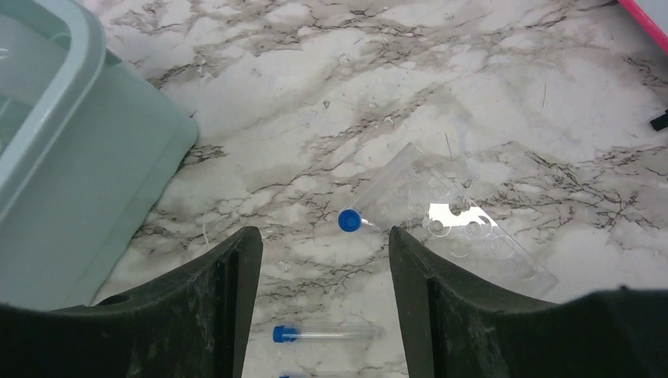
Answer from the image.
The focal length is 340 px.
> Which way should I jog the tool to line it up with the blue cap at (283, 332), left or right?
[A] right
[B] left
[B] left
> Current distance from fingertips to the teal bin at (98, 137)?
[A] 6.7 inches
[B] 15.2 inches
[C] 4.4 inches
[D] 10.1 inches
[A] 6.7 inches
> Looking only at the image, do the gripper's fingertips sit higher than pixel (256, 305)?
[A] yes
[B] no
[A] yes
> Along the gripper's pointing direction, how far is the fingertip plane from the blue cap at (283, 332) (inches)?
0.2 inches
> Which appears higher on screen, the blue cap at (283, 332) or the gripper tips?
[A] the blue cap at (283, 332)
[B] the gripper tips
[B] the gripper tips
